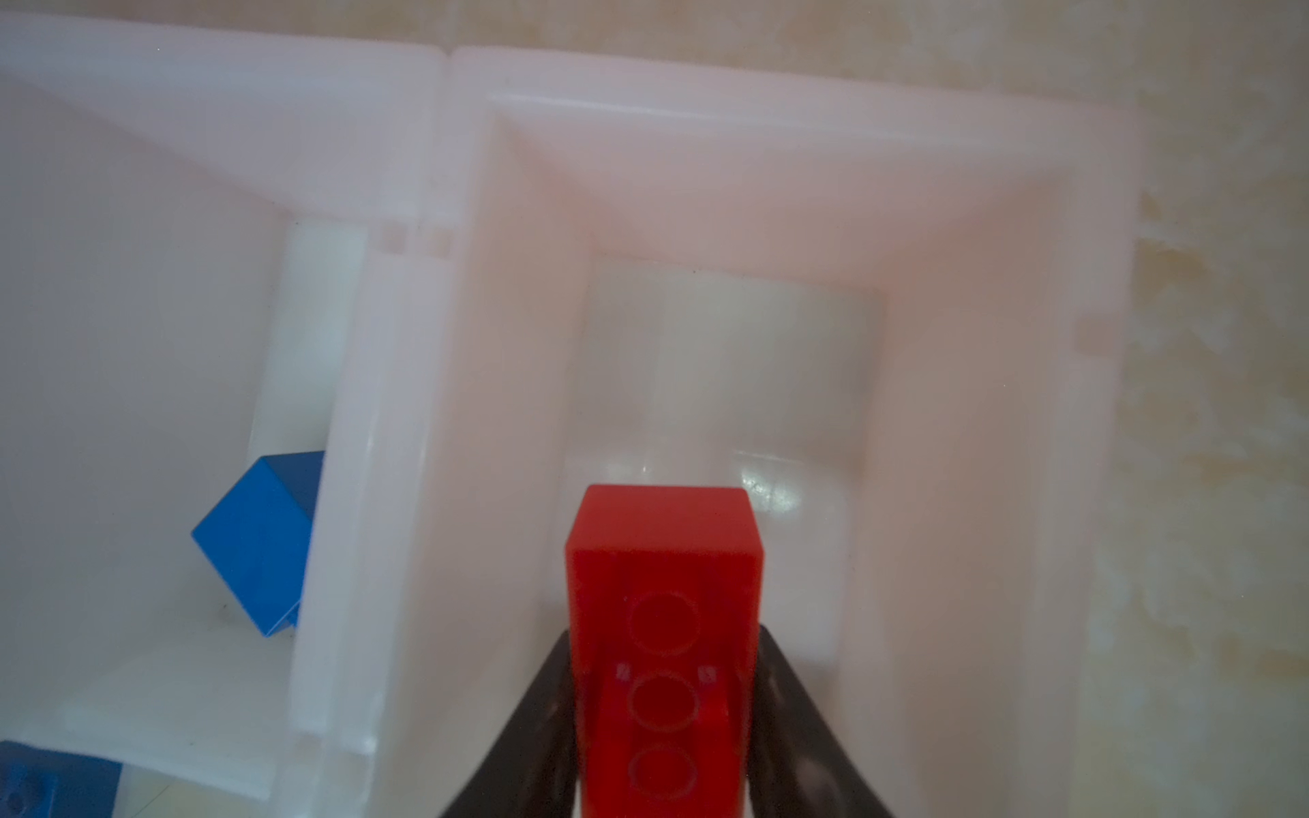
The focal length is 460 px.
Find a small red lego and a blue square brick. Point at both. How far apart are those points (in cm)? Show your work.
Small red lego: pixel (665, 552), depth ≈ 7.0 cm
Blue square brick: pixel (252, 535), depth ≈ 13.3 cm
Offset in the image plane ≈ 12.0 cm
Depth offset = 13.3 - 7.0 = 6.3 cm
Distance = sqrt(offset in the image plane^2 + depth offset^2) = sqrt(12.0^2 + 6.3^2) = 13.6 cm
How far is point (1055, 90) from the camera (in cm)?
14.9
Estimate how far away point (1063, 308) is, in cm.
7.4
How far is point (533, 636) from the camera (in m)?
0.149
